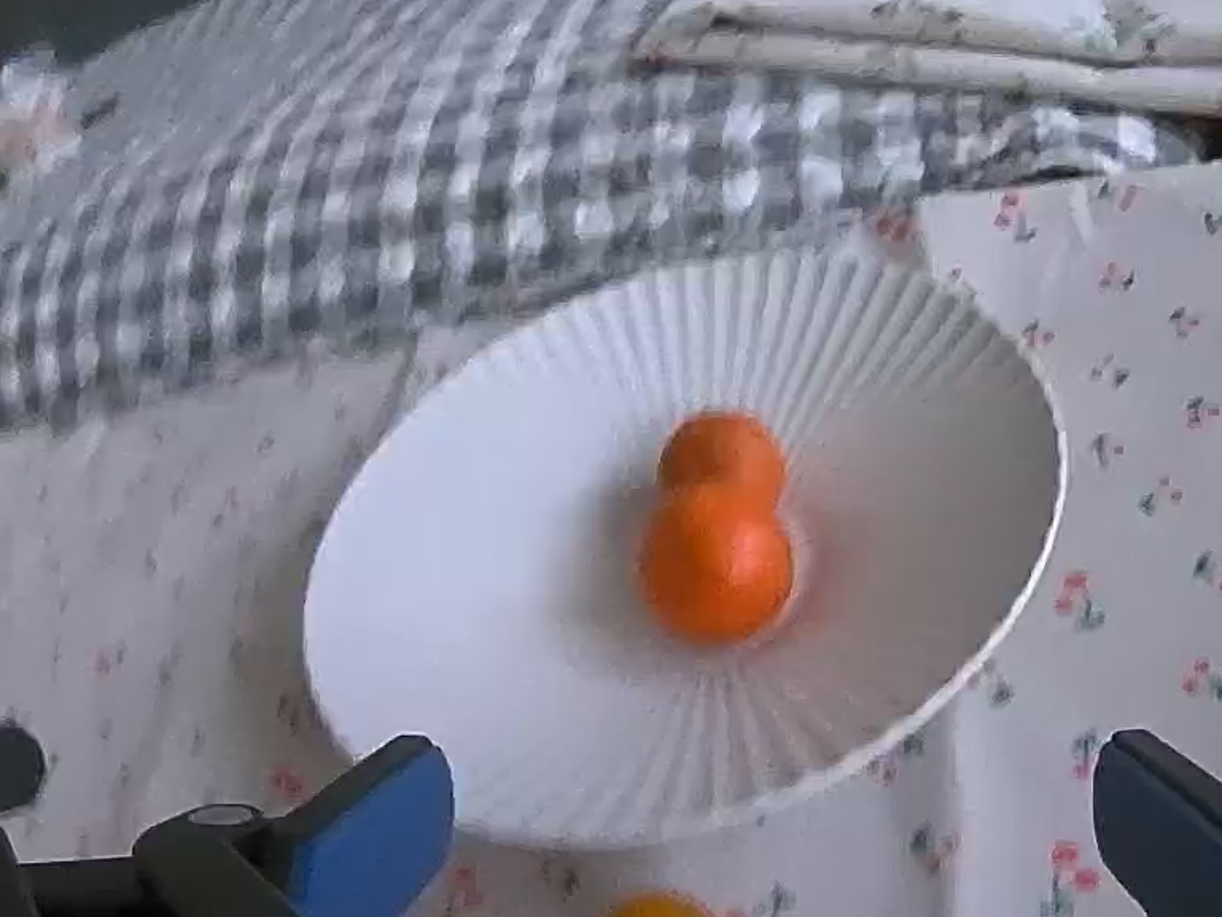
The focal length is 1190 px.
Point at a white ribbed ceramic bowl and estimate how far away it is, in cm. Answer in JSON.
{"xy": [487, 513], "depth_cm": 35.5}
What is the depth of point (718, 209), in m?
0.437
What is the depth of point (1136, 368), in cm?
34.9
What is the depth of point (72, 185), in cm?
59.0
